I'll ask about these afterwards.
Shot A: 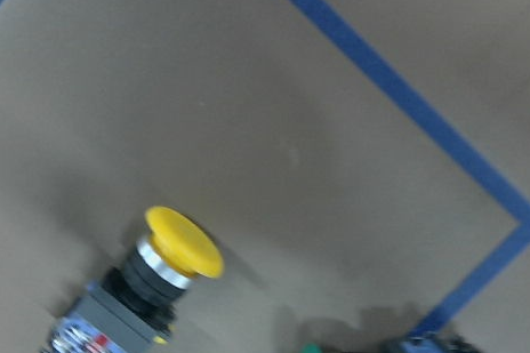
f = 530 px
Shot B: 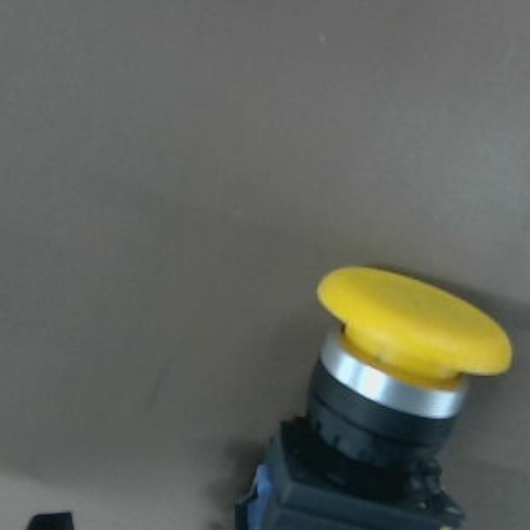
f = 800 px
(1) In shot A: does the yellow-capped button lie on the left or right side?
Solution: left
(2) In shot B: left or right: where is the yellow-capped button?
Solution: right
